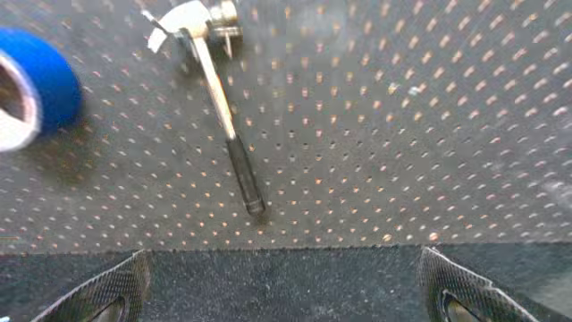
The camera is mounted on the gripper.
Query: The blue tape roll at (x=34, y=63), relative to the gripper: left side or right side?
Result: left
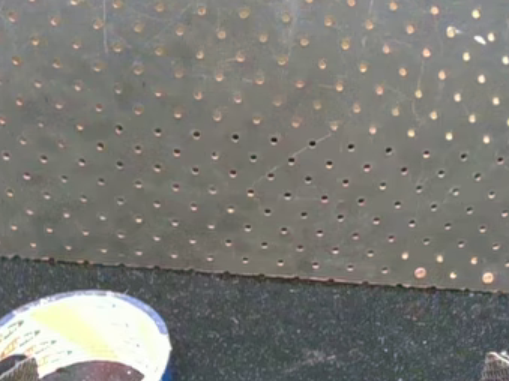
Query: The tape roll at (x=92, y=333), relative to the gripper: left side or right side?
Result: left
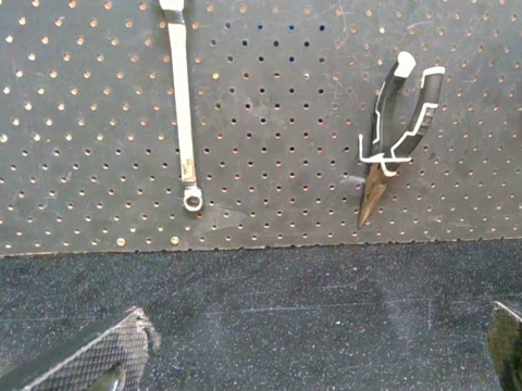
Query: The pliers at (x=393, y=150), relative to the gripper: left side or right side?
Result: right
